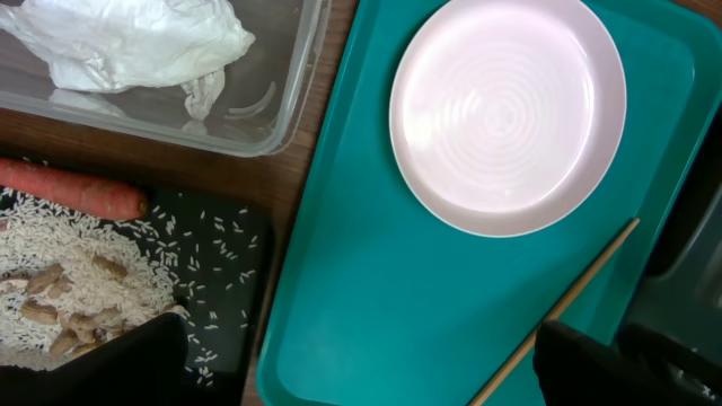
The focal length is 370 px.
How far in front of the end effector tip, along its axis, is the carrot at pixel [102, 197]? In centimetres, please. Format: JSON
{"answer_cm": 15.0}
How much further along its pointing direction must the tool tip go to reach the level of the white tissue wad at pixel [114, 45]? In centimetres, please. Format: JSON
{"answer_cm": 16.6}
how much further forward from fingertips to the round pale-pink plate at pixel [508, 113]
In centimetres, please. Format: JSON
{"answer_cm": 22.1}
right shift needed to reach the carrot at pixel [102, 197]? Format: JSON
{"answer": false}
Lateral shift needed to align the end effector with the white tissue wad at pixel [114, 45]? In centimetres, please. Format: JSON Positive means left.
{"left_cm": 14.8}
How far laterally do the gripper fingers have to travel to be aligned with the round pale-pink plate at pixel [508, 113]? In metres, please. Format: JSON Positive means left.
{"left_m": -0.116}
